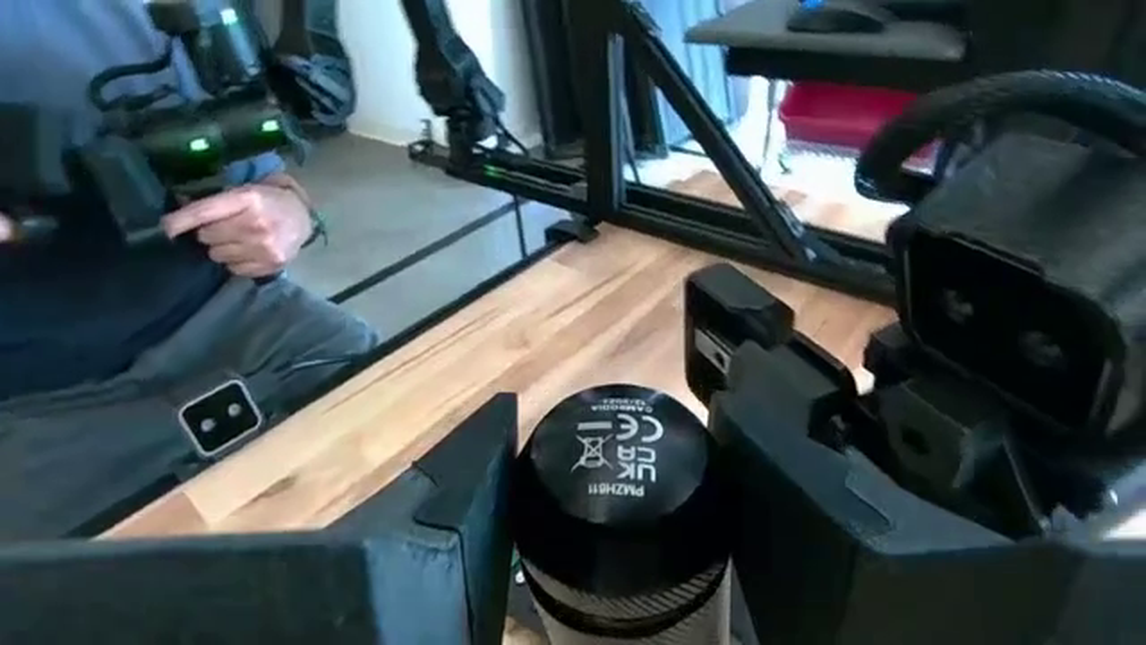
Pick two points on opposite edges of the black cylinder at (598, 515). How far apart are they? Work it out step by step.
True span: about 2.5 cm
Edge pixels: (511, 515), (731, 515)
Apparent span = 731 - 511 = 220 px
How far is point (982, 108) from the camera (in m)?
0.112
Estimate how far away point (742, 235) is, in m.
0.491
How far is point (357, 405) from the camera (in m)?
0.391
